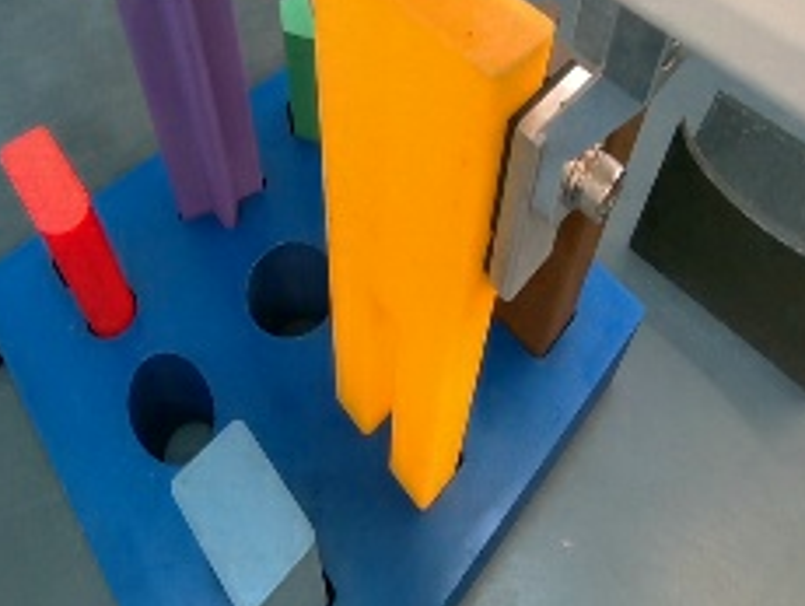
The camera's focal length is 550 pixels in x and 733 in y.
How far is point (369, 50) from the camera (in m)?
0.122
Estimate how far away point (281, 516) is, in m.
0.159
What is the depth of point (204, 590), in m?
0.197
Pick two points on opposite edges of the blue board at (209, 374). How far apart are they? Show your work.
True size ≈ 24.1 cm
Opposite edges: (22, 247), (482, 560)
Size in pixels = sqrt((482 - 22)^2 + (560 - 247)^2) = 556 px
